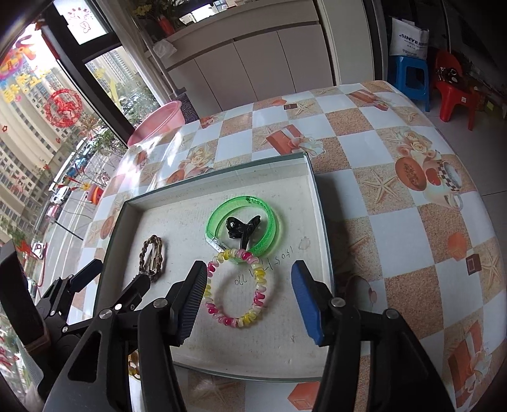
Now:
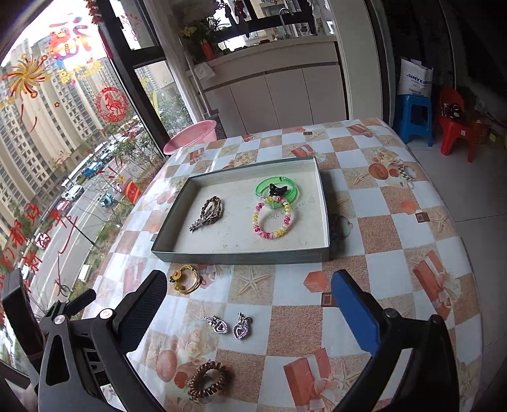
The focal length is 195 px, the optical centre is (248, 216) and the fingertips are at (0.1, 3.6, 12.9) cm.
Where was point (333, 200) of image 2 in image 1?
[342, 239]
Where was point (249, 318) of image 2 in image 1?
out of view
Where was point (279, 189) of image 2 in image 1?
[245, 227]
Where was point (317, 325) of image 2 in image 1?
out of view
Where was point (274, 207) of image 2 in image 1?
[237, 262]
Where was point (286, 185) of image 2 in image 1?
[258, 213]
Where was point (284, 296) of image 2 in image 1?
[259, 410]
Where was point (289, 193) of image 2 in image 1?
[264, 231]
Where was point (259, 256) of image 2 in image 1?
[214, 373]
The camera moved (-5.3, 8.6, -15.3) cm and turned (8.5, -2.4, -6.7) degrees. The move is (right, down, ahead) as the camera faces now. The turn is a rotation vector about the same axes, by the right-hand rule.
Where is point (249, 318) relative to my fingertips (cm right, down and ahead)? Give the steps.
Match in image 1: out of view, so can't triangulate
Estimated depth ~ 22.5 cm
Right of the camera ~ 0.2 cm
Down from the camera ~ 13.0 cm
From the fingertips = (right, down, depth) - fingertips = (0.2, 13.0, 22.5) - (0.1, 3.6, 12.9) = (0.1, 9.4, 9.6) cm
Would closing now pinch that exact spot? no
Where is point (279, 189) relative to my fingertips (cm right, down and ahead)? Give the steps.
Match in image 1: (245, 227)
Lens distortion: small
Corrected for the turn = (245, 227) rotated by (-8.5, 2.4, 6.7) degrees = (250, 256)
Shift in y = 256 - 189 = 67 px
Pixels from centre = 256 - 216 = 40 px
Depth = (focal length * move down - pixels from centre * move ahead) / shift = (195 * 8.6 - 40 * (-15.3)) / 67 = (1677 - (-612)) / 67 = 2289 / 67 = 34.2 cm
Right of the camera ~ 5.6 cm
Down from the camera ~ -4.8 cm
From the fingertips = (right, down, depth) - fingertips = (5.6, -4.8, 34.2) - (0.1, 3.6, 12.9) = (5.5, -8.4, 21.3) cm
Would closing now pinch that exact spot? no
